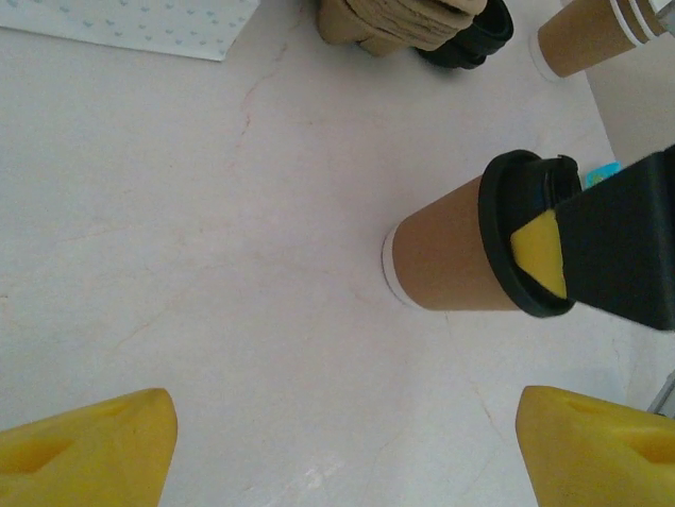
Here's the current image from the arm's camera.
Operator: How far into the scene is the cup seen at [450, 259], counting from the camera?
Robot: 9 inches
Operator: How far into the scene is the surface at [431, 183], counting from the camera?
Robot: 13 inches
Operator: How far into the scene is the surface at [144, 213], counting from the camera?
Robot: 8 inches
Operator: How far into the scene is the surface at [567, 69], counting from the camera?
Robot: 19 inches
